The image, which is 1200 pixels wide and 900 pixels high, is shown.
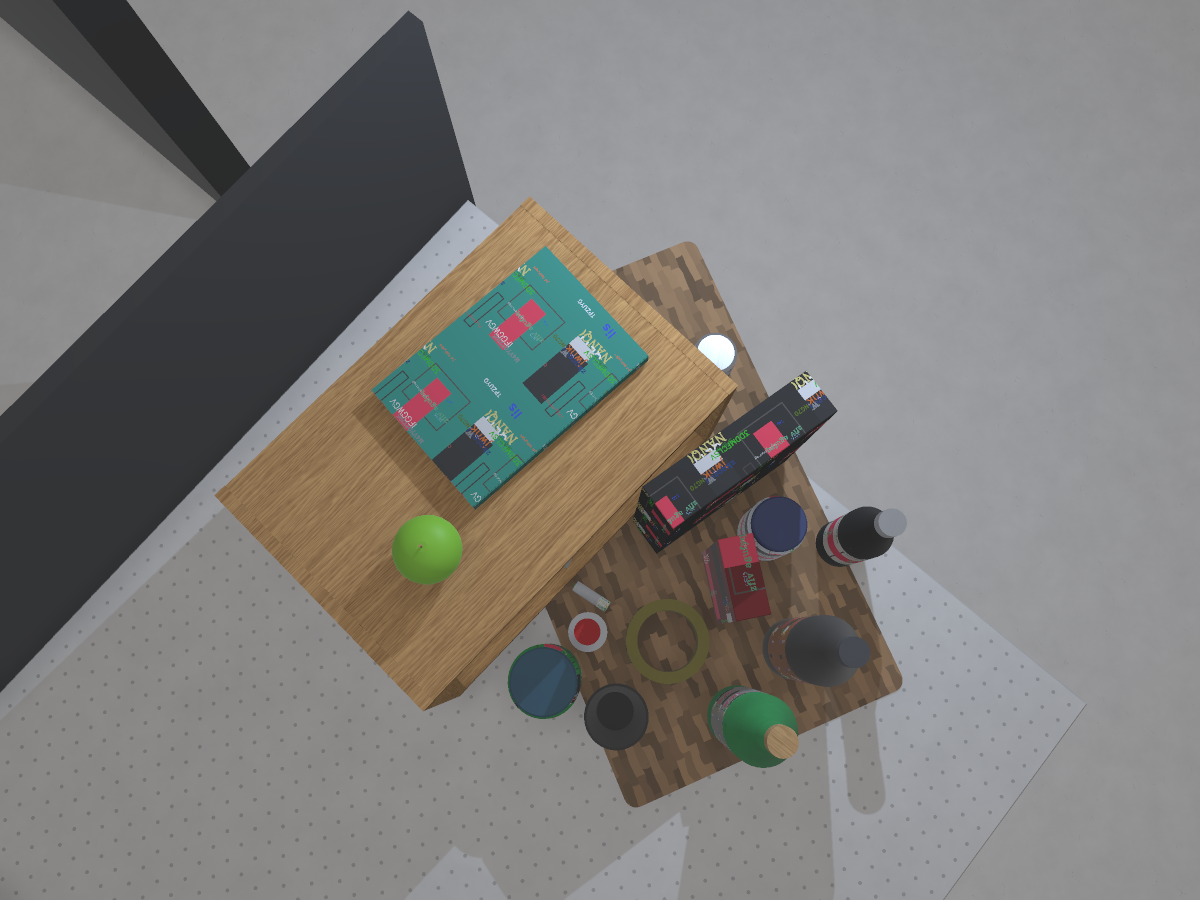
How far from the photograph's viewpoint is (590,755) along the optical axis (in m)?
1.18

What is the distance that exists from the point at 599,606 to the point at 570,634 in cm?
10.6

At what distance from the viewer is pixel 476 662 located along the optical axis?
118.5cm

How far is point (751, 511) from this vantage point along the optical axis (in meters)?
1.14

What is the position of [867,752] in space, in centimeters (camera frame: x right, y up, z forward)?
(33.3, -37.7, 117.9)

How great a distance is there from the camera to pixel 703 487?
95.4 centimetres

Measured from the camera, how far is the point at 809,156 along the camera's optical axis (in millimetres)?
2089

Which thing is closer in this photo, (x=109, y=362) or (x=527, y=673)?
(x=109, y=362)

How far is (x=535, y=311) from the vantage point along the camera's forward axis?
100.7 centimetres

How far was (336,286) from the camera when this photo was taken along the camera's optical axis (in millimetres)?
1187

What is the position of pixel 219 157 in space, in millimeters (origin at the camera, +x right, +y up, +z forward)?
(-732, 563, 1820)

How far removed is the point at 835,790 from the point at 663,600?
31.4 centimetres

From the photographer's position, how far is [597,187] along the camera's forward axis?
6.808ft

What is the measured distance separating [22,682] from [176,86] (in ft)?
3.29

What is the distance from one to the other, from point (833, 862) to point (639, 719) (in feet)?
0.98

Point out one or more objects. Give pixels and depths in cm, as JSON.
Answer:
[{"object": "box", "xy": [731, 461], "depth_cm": 95.9}, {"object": "battery", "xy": [591, 596], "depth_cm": 120.1}]

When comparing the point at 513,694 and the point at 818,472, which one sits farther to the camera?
the point at 818,472
